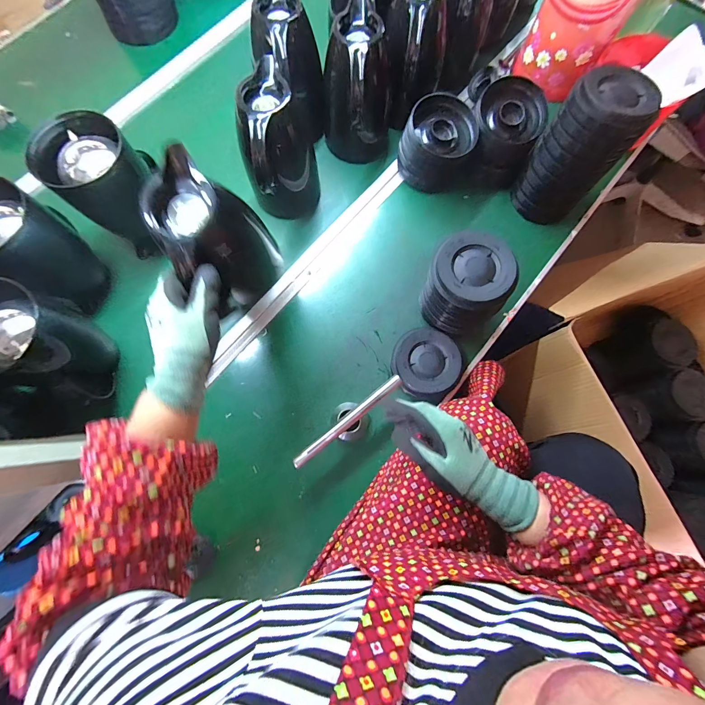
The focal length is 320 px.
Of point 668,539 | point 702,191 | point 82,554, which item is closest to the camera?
point 82,554

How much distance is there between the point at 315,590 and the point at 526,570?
8.57 inches

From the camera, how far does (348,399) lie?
0.560 m

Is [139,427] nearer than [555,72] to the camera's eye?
Yes

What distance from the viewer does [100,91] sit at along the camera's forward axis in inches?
30.46

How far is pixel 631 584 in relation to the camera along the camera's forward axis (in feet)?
0.931

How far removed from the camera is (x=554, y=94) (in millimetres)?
691

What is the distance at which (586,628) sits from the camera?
236 millimetres

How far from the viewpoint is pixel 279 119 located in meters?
0.484

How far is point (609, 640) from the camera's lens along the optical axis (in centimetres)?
22.9

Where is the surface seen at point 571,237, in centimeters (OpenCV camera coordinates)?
(43.2, -22.8, 63.6)

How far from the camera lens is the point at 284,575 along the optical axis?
0.493 m

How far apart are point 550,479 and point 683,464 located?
733 millimetres

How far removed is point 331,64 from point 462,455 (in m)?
0.651

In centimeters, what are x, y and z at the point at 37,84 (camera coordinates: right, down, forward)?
(-70.6, -60.2, 72.2)

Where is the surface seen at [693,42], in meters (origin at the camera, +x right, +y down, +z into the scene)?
(0.613, -0.558, 0.579)

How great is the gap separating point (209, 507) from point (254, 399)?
0.179 metres

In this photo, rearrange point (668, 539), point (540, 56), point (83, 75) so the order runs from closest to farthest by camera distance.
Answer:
point (668, 539) < point (540, 56) < point (83, 75)

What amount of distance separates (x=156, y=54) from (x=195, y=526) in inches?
42.31

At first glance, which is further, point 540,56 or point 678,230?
point 678,230

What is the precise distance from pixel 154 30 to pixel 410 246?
83.0 centimetres

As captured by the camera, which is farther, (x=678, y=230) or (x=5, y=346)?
(x=678, y=230)

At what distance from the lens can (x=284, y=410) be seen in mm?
552
